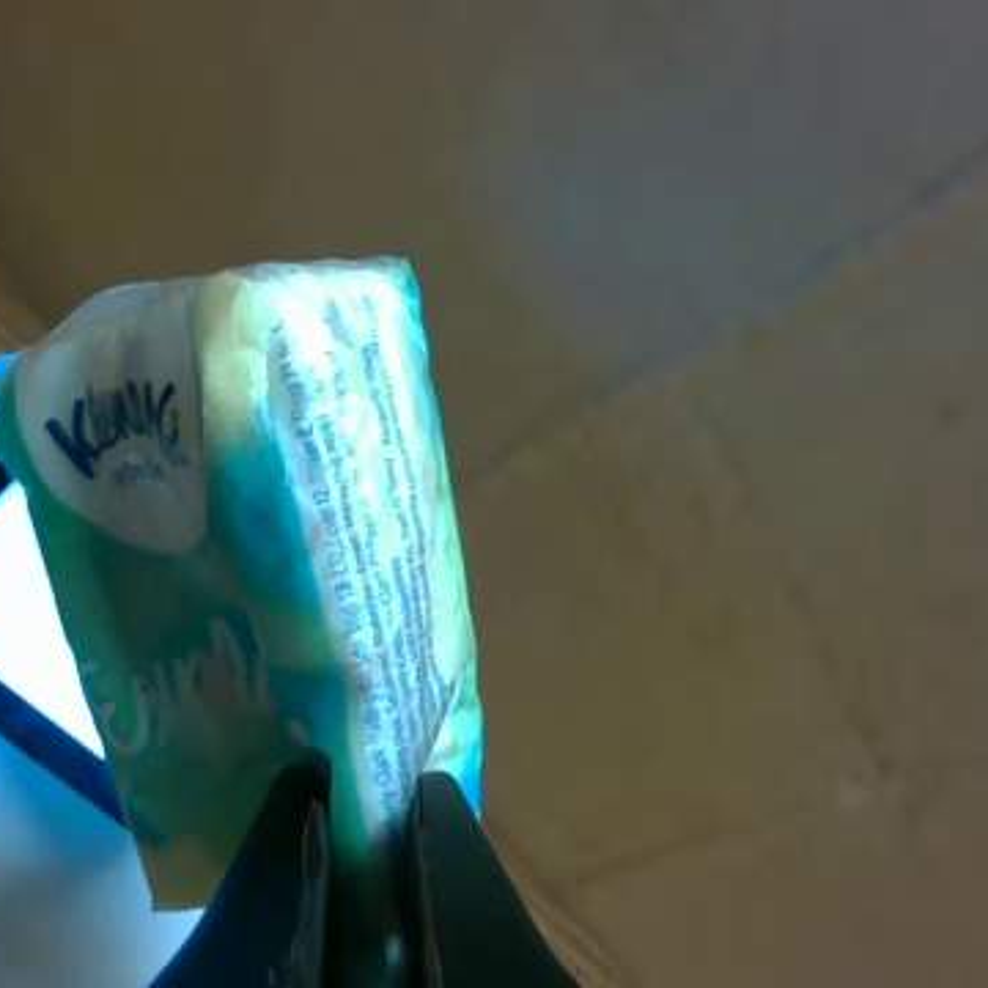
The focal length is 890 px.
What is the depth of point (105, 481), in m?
0.097
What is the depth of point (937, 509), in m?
0.222
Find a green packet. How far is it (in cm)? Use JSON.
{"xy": [215, 415], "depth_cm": 7.8}
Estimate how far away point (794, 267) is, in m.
0.208
